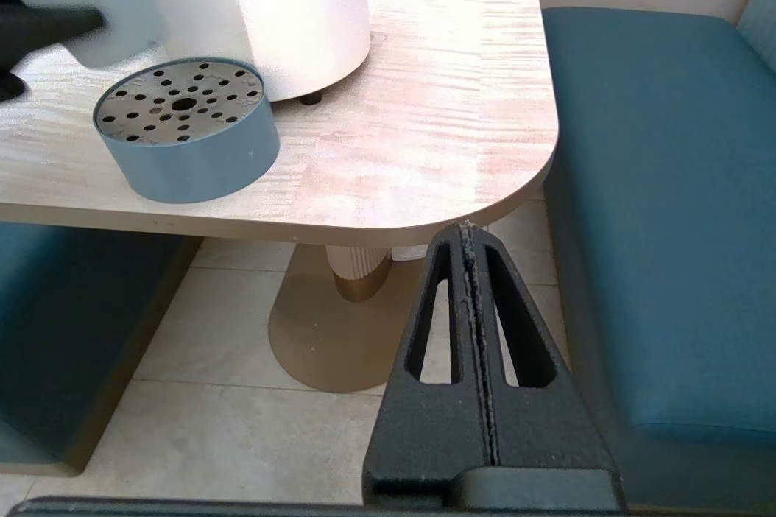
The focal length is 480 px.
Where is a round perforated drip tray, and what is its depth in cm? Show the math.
Location: (184, 100)
Opposite edges: (95, 122), (261, 84)
Size in the image = sqrt((261 - 95)**2 + (122 - 84)**2) = 170 px
Actual size ~ 11.4 cm
Distance from the camera = focal length * actual size / size in the image = 480 * 11.4 / 170 = 32.2 cm
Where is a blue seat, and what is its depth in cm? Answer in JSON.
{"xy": [721, 216], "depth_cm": 72.3}
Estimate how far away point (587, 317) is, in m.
0.737
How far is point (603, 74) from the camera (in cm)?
101.1
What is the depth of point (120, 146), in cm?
29.6
